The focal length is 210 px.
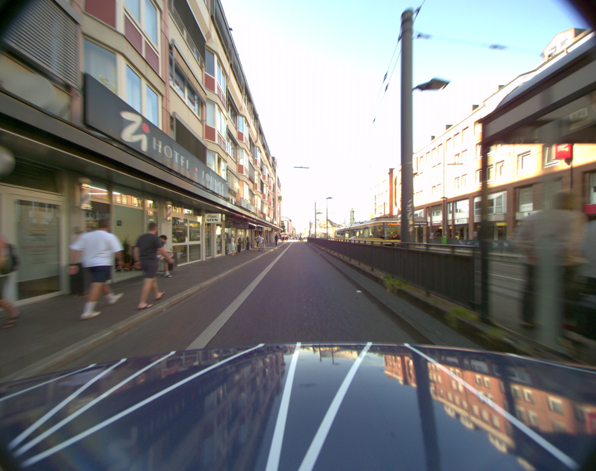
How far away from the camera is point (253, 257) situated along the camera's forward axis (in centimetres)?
1590

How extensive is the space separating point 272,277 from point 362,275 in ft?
11.8

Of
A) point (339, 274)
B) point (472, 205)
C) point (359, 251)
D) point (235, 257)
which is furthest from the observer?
point (472, 205)

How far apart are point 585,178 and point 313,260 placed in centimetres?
2235

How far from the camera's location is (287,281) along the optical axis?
768 cm

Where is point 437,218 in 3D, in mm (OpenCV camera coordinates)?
(22427, -3190, 33813)

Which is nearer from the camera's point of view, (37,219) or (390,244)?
(37,219)

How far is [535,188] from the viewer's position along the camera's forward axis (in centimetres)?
1978

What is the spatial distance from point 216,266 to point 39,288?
6197 millimetres

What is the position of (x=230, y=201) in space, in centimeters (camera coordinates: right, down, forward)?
(-460, -241, 1391)

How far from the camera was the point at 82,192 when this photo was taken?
498cm

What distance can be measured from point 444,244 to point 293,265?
14.5 metres

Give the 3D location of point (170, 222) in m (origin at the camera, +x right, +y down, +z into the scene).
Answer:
(-5.19, -0.63, 8.41)

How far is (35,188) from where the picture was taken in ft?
16.0

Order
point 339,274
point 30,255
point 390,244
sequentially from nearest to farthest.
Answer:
point 30,255
point 339,274
point 390,244

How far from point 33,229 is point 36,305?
5.29ft

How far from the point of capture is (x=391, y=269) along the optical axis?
205 inches

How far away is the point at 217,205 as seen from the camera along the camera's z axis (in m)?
11.5

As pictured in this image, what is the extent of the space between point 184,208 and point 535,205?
29.4 meters

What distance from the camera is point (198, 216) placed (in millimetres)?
11618

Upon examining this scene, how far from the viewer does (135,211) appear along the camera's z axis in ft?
23.1

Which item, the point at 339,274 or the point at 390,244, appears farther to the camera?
the point at 390,244

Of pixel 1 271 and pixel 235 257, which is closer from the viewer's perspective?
pixel 1 271
